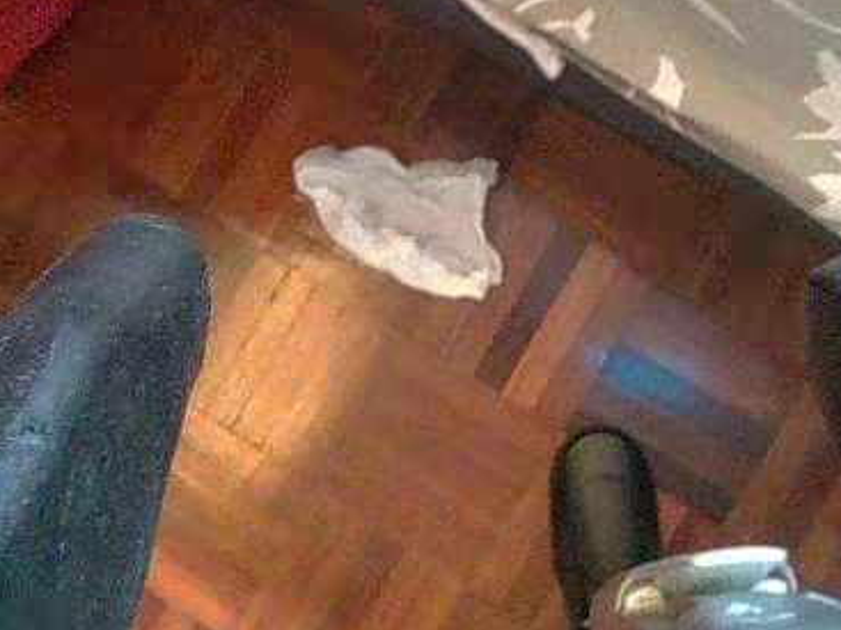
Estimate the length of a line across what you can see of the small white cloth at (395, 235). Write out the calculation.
Physical size ≈ 8.2 cm
Opposite edges: (392, 275), (403, 163)
Size in the image = √((403 - 392)² + (275 - 163)²) = 113 px
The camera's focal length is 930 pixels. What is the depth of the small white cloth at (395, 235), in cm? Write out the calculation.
Depth = focal length · physical size / size in the image = 930 · 8.2 / 113 = 67.5 cm
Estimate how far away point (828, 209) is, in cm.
37.2
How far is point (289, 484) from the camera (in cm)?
68.2
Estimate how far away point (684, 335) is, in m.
0.664
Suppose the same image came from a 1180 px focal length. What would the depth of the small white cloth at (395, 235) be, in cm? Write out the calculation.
Depth = focal length · physical size / size in the image = 1180 · 8.2 / 113 = 85.6 cm
